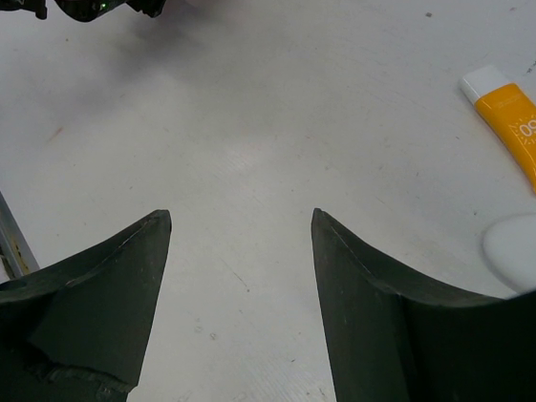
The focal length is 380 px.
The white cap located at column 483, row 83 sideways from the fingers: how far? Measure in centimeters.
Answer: 19.7 centimeters to the right, approximately.
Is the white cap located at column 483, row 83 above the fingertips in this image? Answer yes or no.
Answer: Yes.
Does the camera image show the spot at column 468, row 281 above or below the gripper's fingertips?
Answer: The spot at column 468, row 281 appears below the gripper's fingertips in the camera image.
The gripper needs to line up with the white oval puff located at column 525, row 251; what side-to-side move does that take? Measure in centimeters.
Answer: That's 20.0 centimeters to the right.
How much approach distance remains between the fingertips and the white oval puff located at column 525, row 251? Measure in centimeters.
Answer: The white oval puff located at column 525, row 251: 4.7 centimeters.
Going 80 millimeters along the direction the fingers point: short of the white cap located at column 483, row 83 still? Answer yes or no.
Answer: Yes
